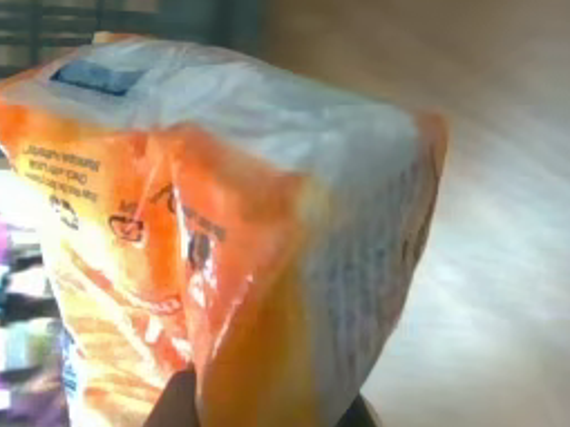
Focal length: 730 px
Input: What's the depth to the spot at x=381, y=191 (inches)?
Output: Around 2.9 inches.
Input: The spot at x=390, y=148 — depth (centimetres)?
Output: It's roughly 7.5 centimetres from the lens.
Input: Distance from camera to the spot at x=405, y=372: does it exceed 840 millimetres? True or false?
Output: false
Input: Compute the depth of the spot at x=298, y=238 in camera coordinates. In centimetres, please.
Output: The spot at x=298, y=238 sits about 6.9 centimetres away.
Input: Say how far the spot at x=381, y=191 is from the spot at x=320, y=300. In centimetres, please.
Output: It comes to 1.3 centimetres.
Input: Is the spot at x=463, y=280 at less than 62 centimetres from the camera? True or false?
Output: true
